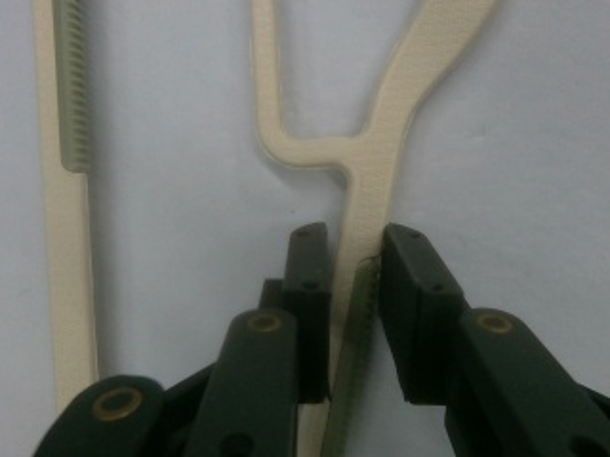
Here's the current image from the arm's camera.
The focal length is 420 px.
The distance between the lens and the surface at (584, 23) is 0.105 meters.
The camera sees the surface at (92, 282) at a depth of 0.115 meters.
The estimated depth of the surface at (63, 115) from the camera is 0.115 meters.
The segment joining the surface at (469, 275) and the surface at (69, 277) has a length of 0.102 meters.
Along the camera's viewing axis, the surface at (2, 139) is 0.122 meters out.
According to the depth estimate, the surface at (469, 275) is 0.109 meters from the camera.
